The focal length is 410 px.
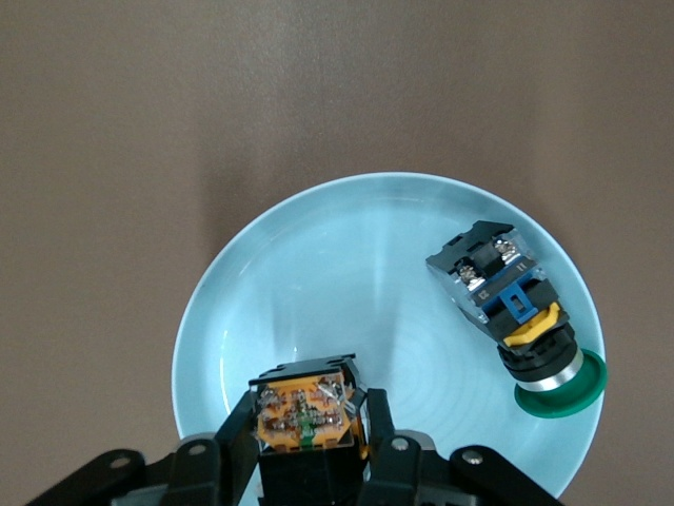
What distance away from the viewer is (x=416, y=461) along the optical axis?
10.9 cm

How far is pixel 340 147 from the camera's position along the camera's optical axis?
174 millimetres

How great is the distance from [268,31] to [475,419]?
0.196 metres

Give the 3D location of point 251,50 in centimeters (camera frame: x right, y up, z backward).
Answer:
(-3.7, 8.5, -16.7)

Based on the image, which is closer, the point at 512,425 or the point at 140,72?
the point at 140,72

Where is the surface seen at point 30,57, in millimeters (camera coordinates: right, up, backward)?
(-128, 82, -167)

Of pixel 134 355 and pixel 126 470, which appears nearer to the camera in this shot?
pixel 126 470

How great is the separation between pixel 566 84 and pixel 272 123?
125 millimetres

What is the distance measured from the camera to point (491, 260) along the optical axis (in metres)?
0.149

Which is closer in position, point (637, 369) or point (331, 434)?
point (331, 434)

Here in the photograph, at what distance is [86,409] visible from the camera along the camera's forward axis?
0.193 metres

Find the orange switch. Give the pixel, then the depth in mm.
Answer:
(305, 413), 137 mm

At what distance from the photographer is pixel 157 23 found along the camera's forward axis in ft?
0.542

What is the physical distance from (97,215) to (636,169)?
0.775 feet

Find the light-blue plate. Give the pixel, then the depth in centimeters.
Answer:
[316, 274], 18.0 centimeters

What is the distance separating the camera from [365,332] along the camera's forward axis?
186mm

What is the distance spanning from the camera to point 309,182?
0.176m

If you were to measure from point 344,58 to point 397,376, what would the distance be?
5.56 inches

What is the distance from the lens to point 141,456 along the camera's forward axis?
11.2cm
